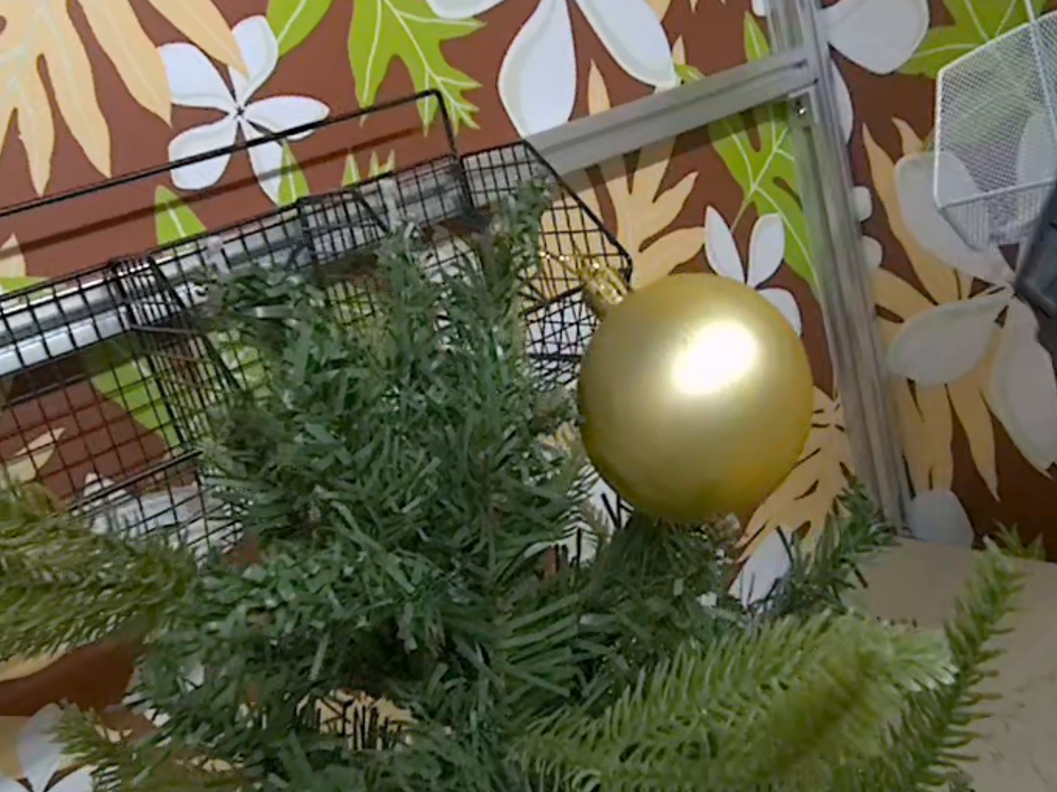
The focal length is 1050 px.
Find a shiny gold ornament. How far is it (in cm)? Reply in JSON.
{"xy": [696, 395], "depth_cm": 23.6}
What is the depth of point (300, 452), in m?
0.231
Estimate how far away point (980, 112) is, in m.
0.717
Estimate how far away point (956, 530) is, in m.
0.959
